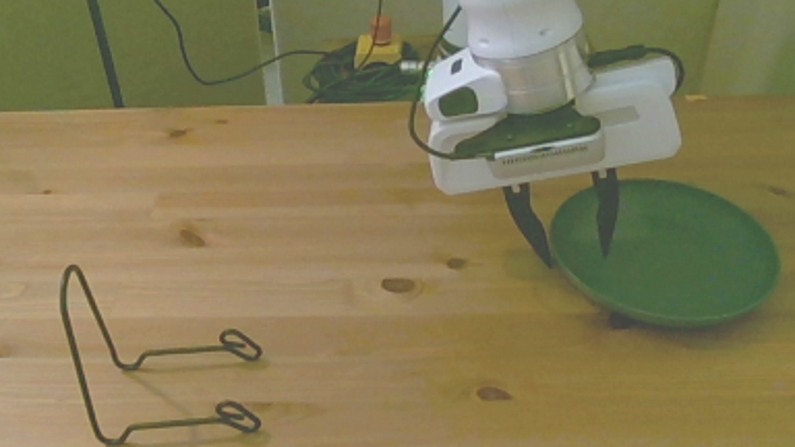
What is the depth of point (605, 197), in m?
0.669
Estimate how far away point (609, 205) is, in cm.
67.3
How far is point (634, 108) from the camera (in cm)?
61.6
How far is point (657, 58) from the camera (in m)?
0.605
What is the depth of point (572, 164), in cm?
64.9
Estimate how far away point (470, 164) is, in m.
0.665
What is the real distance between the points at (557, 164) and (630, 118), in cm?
6.7
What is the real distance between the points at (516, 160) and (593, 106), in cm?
7.5
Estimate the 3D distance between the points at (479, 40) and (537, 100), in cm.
6.1
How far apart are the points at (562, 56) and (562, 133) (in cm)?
7.8
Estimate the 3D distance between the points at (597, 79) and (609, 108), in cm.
2.4
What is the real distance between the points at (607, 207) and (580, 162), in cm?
5.6
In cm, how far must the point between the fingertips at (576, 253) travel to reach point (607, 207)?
6.3
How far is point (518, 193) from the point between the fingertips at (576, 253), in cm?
8.9
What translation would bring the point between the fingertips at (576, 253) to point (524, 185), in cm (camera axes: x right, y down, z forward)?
-5.5, -6.2, -4.3
